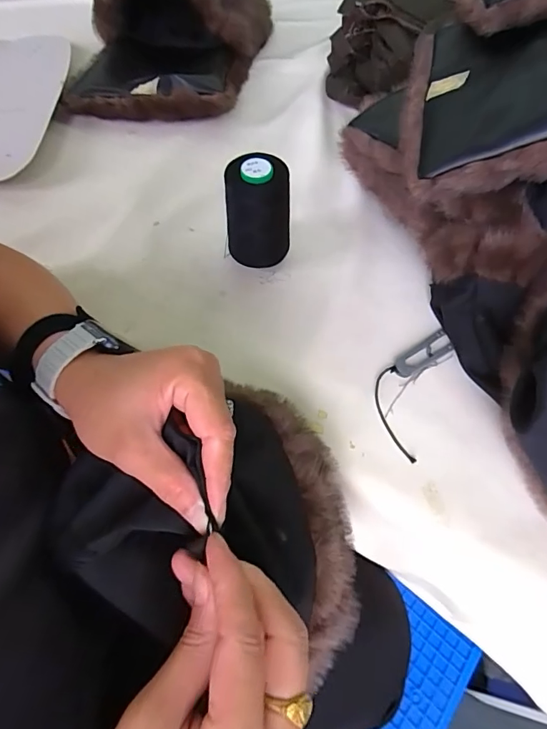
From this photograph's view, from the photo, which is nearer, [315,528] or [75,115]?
[315,528]

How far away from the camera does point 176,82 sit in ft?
1.728

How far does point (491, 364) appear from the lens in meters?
0.381

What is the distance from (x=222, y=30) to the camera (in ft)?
1.937

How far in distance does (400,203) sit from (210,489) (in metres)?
0.339

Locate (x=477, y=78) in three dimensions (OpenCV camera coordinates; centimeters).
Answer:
(16.8, -23.7, 32.5)

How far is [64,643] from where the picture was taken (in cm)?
25.8

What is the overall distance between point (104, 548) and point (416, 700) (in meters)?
0.827

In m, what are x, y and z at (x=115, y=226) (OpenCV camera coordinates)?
(-0.178, -0.158, 0.477)

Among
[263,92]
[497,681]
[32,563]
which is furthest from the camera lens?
[497,681]

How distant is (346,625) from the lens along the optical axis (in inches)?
11.39

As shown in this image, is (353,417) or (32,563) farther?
(353,417)

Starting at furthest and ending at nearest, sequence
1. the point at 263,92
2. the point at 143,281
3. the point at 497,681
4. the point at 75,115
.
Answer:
the point at 497,681 > the point at 263,92 > the point at 75,115 > the point at 143,281

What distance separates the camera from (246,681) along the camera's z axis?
0.188 meters

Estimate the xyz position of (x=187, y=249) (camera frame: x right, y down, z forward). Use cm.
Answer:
(-9.4, -12.9, 46.7)

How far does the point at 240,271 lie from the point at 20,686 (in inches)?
13.37

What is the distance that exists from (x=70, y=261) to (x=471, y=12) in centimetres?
46.1

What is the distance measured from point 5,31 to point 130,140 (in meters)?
0.413

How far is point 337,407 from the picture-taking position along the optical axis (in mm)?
390

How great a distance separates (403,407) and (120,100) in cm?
51.2

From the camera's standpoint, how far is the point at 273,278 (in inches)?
17.82

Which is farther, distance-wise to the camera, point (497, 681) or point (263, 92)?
point (497, 681)

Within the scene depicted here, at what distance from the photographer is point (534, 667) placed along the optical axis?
1.453 ft
